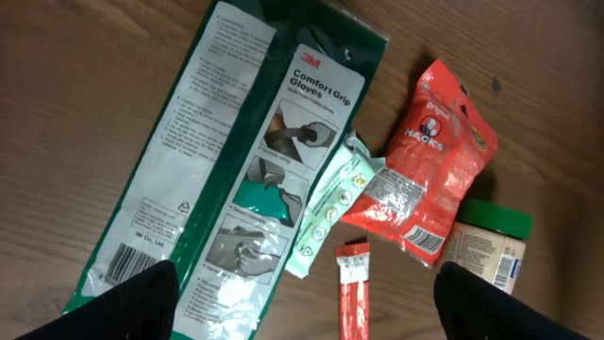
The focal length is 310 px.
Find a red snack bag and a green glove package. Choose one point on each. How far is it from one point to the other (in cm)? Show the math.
Red snack bag: pixel (444, 145), depth ≈ 26.2 cm
Green glove package: pixel (284, 56), depth ≈ 23.3 cm
Difference in the image plane ≈ 15.0 cm
Depth difference = 26.2 - 23.3 = 2.9 cm
Straight-line distance = sqrt(difference in the image plane^2 + depth difference^2) = sqrt(15.0^2 + 2.9^2) = 15.3 cm
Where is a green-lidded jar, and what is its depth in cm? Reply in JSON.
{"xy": [485, 246], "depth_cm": 26.4}
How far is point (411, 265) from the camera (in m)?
0.315
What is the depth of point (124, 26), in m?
0.222
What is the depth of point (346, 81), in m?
0.244
